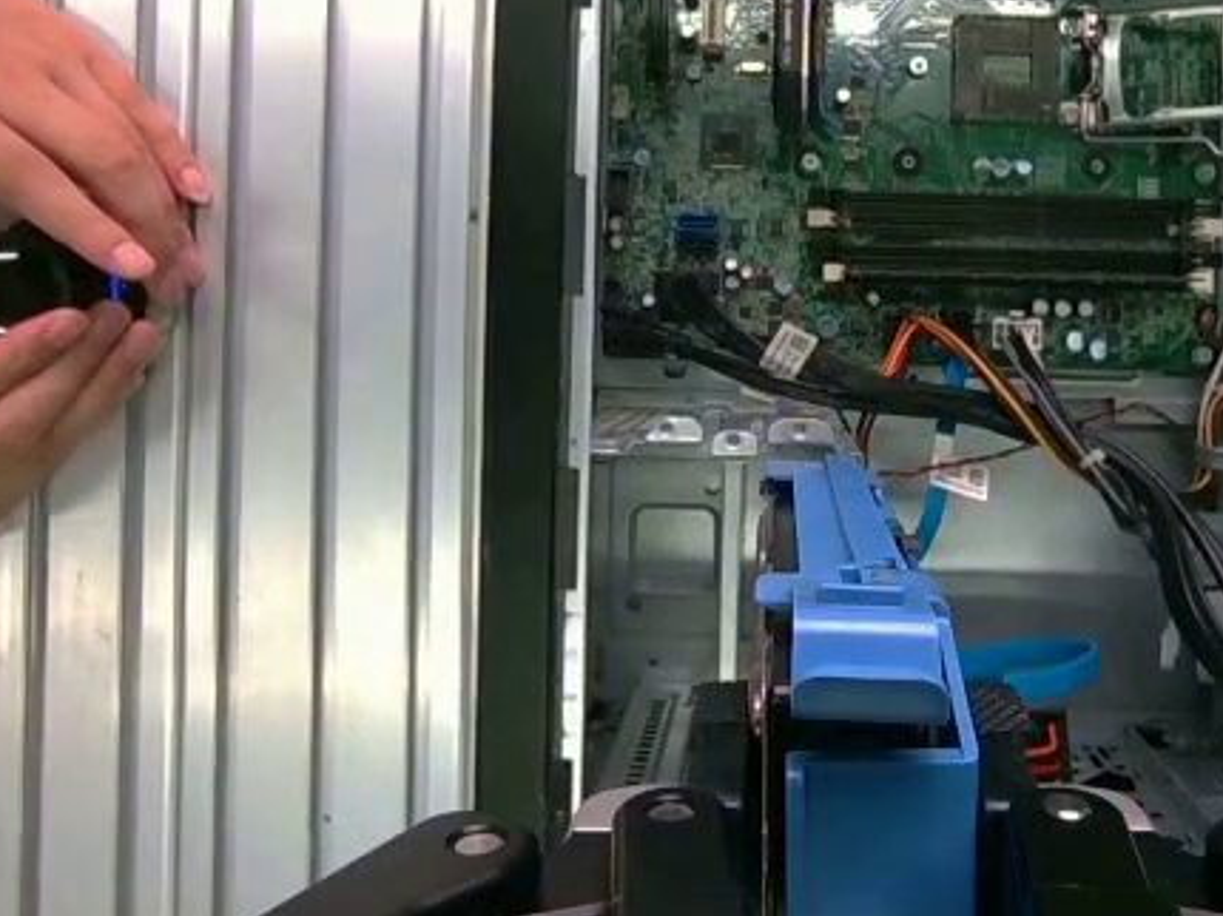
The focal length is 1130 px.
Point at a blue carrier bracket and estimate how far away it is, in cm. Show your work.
Pixel: (880, 769)
Edge pixels: (788, 722), (966, 707)
Size in the image = √((966 - 788)² + (722 - 707)²) = 179 px
Real size ≈ 2.1 cm
Distance = focal length × real size / size in the image = 1130 × 2.1 / 179 = 13.3 cm
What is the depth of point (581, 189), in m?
0.294
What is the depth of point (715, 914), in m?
0.091
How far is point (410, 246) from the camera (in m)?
0.465
